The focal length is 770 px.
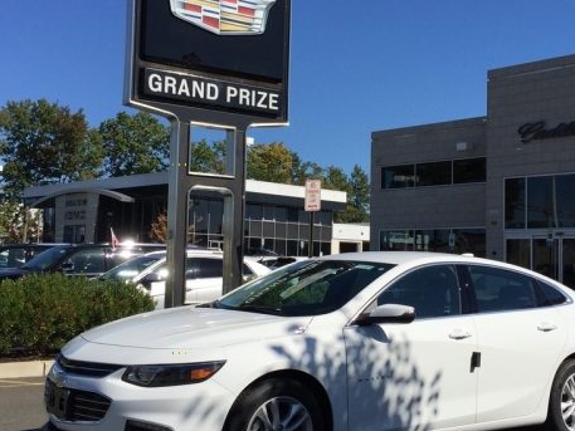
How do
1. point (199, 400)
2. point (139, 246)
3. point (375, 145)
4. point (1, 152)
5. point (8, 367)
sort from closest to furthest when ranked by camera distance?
point (199, 400) → point (8, 367) → point (139, 246) → point (375, 145) → point (1, 152)

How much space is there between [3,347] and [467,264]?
21.7 ft

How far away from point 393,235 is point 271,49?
25259 millimetres

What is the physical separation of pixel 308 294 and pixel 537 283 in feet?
7.16

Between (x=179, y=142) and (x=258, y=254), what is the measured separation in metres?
22.3

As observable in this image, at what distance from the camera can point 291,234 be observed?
54.3 m

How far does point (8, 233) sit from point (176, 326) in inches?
2761

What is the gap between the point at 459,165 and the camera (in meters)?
34.2

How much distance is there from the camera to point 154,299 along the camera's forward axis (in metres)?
12.4

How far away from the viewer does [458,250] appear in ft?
110

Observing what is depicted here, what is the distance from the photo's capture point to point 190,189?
1136 centimetres

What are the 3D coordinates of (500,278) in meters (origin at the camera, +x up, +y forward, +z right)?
(-0.53, 6.43, 1.80)

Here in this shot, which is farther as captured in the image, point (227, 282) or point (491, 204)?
point (491, 204)

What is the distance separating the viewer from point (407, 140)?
3651 centimetres

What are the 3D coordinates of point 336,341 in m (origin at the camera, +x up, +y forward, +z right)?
(-0.86, 5.23, 0.33)

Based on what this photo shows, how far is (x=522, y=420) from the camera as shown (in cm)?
612

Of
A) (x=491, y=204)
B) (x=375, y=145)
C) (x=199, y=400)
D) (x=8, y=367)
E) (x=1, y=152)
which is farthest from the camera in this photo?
(x=1, y=152)

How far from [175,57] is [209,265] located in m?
3.81

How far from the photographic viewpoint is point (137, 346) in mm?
4947

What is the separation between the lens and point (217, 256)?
13.6 metres

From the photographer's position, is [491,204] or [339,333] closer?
[339,333]

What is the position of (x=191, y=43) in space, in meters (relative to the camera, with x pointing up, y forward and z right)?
(2.61, 11.68, -1.44)

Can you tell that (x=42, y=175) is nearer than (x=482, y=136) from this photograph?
No
